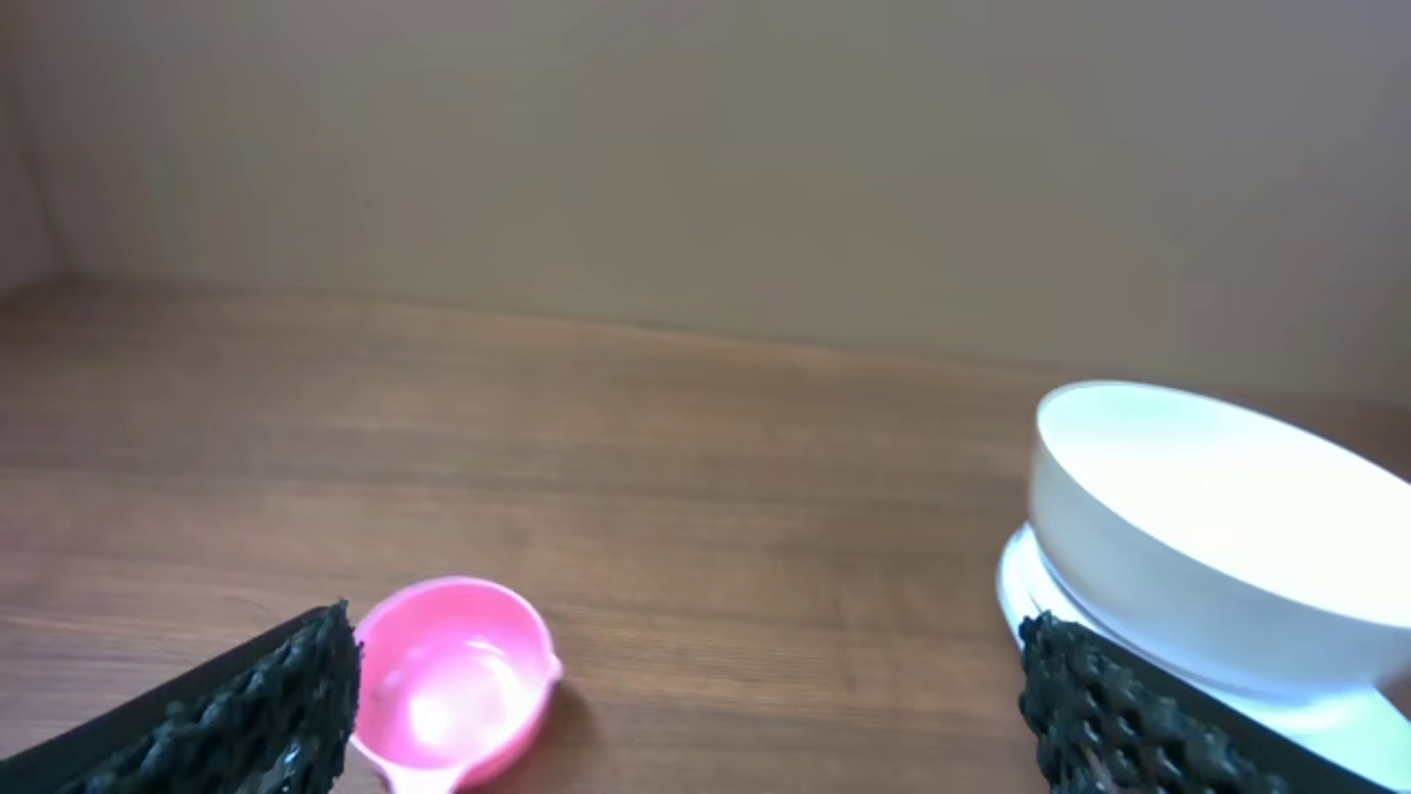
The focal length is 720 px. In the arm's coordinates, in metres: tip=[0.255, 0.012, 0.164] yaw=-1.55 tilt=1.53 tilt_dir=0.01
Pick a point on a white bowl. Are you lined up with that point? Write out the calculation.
White bowl: at (1222, 530)
Where the gripper would land if lowered straight down: below the image
Error right in the image ≈ 0.281 m
Error up in the image ≈ 0.220 m
Image right, in the arm's axes = (cos(yaw), sin(yaw)) = (cos(-1.55), sin(-1.55)) = (0.021, -1.000)
Image up, in the arm's axes = (-sin(yaw), cos(yaw)) = (1.000, 0.021)
Move = error right * image right + error up * image up = 0.281 * (0.021, -1.000) + 0.220 * (1.000, 0.021) = (0.226, -0.276) m
Target = tip + move = (0.255, 0.012) + (0.226, -0.276) = (0.481, -0.264) m
Distance to move = sqrt(0.226^2 + (-0.276)^2) = 0.357 m
Lined up (within 0.02 m)? 0.357 >= 0.02, so no
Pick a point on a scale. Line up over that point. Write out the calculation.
Scale: at (1350, 726)
Where the gripper would land if lowered straight down: below the image
Error right in the image ≈ 0.279 m
Error up in the image ≈ 0.121 m
Image right, in the arm's axes = (cos(yaw), sin(yaw)) = (cos(-1.55), sin(-1.55)) = (0.021, -1.000)
Image up, in the arm's axes = (-sin(yaw), cos(yaw)) = (1.000, 0.021)
Move = error right * image right + error up * image up = 0.279 * (0.021, -1.000) + 0.121 * (1.000, 0.021) = (0.127, -0.276) m
Target = tip + move = (0.255, 0.012) + (0.127, -0.276) = (0.382, -0.264) m
Distance to move = sqrt(0.127^2 + (-0.276)^2) = 0.304 m
Lined up to begin with (within 0.02 m)? 0.304 >= 0.02, so no
